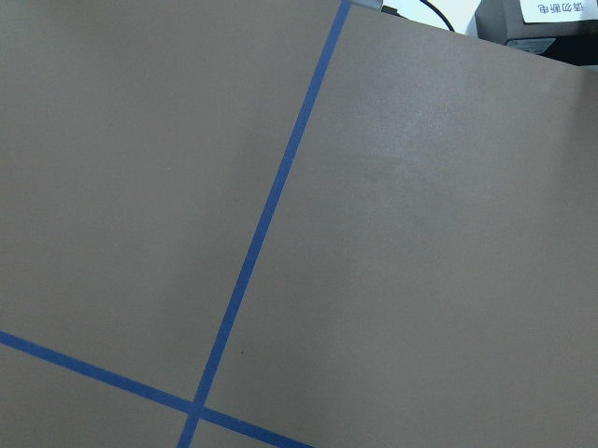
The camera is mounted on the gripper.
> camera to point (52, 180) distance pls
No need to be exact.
Approx. 40 cm
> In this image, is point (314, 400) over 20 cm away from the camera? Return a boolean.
True
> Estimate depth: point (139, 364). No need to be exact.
Approx. 37 cm
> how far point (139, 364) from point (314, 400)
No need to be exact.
Approx. 15 cm
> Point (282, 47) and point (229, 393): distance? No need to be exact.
Approx. 32 cm
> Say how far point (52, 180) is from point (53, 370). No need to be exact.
Approx. 17 cm
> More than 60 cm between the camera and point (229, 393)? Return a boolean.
False
